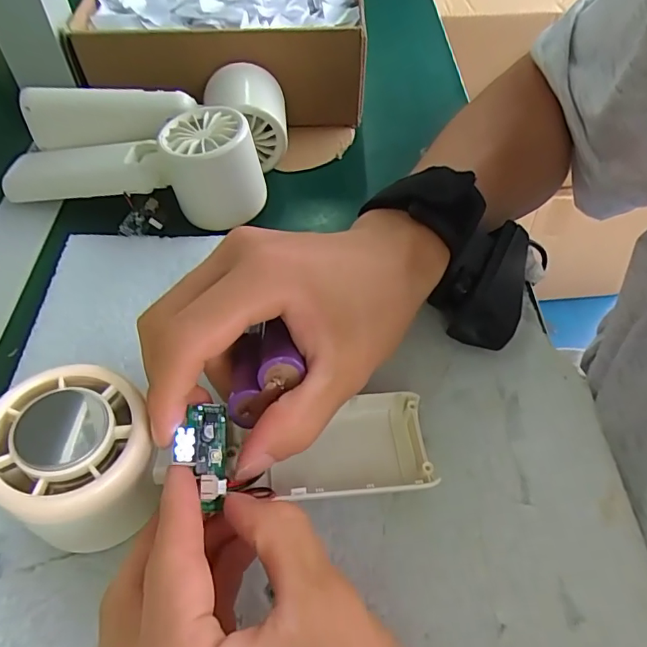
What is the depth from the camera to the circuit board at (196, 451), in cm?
17.8
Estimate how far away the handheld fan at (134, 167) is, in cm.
32.1
